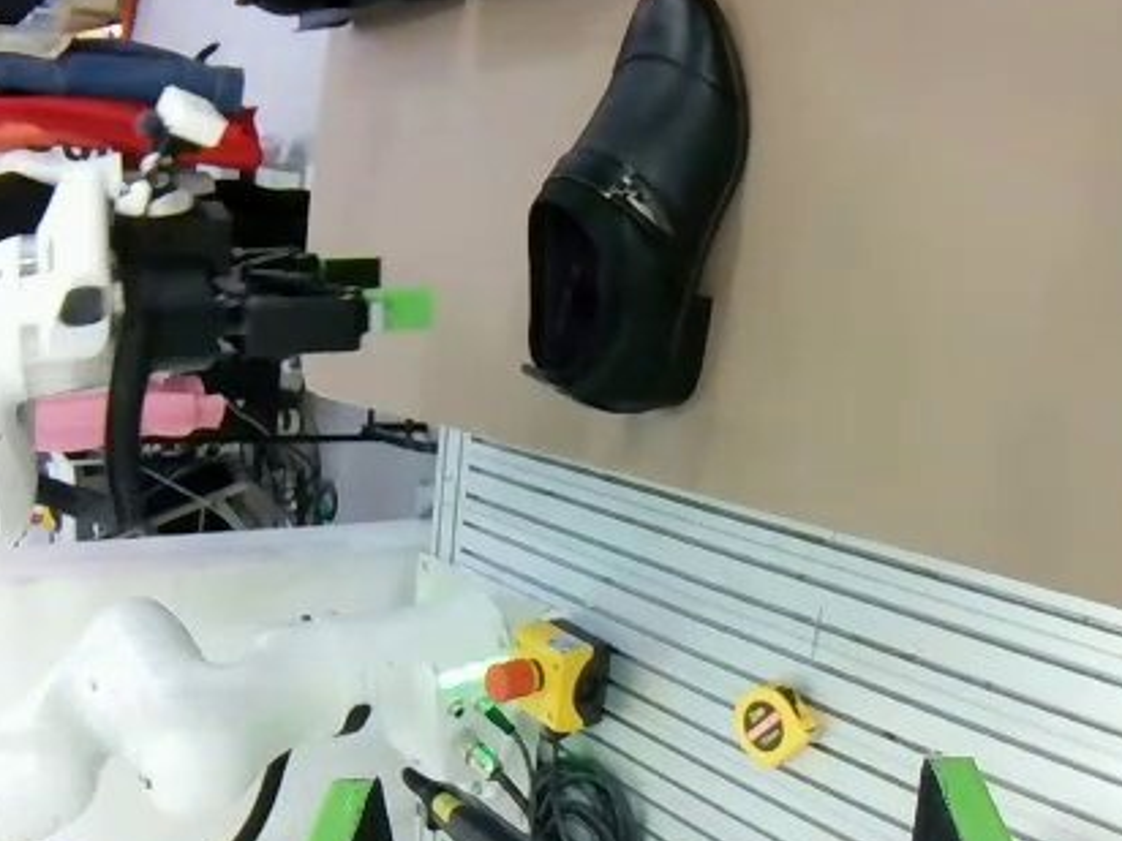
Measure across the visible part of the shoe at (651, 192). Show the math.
Real size ≈ 10.0 cm
Edge pixels: (553, 172), (724, 207)
Size in pixels = √((724 - 553)² + (207 - 172)²) = 175 px
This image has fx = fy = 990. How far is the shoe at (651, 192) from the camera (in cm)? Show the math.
Depth = focal length × real size / size in pixels = 990 × 10.0 / 175 = 56.6 cm
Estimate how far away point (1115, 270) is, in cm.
40.5
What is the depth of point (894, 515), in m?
0.503
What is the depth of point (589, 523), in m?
0.897
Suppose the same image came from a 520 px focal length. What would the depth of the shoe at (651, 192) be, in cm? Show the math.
Depth = focal length × real size / size in pixels = 520 × 10.0 / 175 = 29.7 cm
